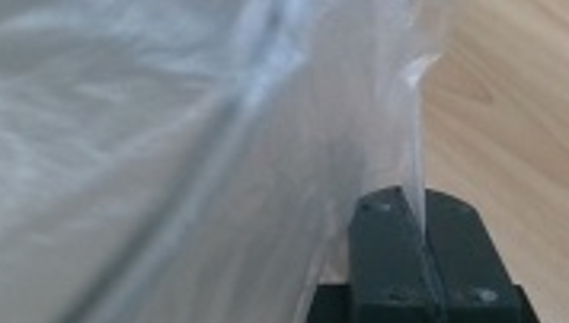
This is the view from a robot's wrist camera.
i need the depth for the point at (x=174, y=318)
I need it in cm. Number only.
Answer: 21.6
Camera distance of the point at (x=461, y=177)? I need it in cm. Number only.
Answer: 23.2
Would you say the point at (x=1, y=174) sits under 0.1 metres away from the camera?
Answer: Nope.
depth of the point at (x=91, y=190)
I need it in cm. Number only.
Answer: 23.8
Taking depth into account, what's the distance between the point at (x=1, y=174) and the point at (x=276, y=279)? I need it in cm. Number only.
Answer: 10.2
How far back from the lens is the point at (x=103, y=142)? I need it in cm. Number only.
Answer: 24.8
